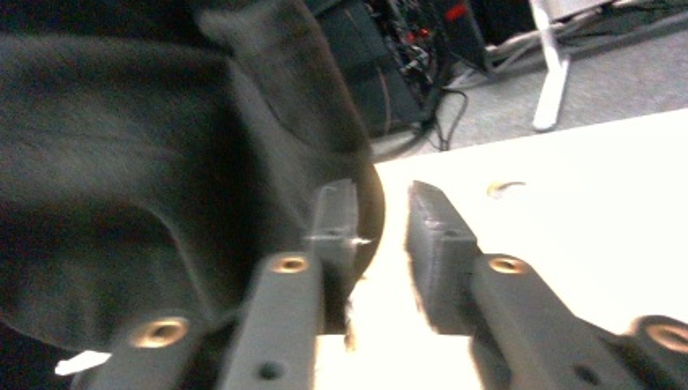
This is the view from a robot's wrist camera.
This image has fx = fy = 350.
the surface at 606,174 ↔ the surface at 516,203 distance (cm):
8.9
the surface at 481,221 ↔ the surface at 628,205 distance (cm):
13.6
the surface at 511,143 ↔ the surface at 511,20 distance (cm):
178.1
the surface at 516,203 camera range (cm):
39.9
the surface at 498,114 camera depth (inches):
63.3
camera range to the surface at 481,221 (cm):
40.9
